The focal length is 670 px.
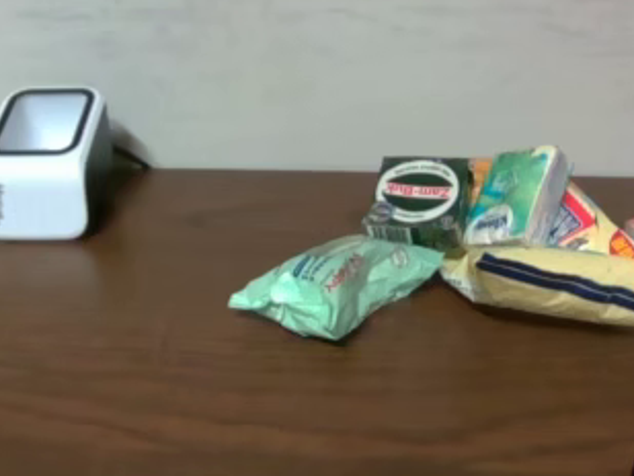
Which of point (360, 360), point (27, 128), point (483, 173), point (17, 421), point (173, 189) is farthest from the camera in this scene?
point (173, 189)

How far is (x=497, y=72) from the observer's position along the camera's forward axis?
57.0cm

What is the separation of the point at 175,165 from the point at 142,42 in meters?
0.115

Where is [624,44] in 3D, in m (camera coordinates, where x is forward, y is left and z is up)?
(0.554, -0.245, 0.155)

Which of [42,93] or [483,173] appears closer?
[483,173]

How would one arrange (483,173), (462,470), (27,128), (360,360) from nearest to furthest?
(462,470)
(360,360)
(483,173)
(27,128)

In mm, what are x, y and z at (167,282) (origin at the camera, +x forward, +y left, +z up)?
(454, 104, -31)

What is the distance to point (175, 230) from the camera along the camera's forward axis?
51.8 cm

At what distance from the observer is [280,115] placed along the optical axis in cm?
59.9

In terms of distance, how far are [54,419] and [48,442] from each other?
0.017 meters

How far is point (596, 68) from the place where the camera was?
0.564 meters

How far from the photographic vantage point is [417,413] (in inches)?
13.57

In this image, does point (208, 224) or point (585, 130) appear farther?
point (585, 130)

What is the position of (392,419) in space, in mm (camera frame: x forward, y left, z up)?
(340, -38, -93)

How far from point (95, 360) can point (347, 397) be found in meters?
0.148

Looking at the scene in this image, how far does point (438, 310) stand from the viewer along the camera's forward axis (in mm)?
426

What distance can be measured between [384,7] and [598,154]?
0.748 ft

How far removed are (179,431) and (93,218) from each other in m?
0.239

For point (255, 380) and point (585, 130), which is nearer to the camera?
point (255, 380)

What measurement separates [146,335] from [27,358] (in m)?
0.070

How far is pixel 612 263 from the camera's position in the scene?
37.7 cm

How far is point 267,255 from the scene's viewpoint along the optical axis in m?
0.485

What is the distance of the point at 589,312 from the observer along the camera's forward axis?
38.4 centimetres
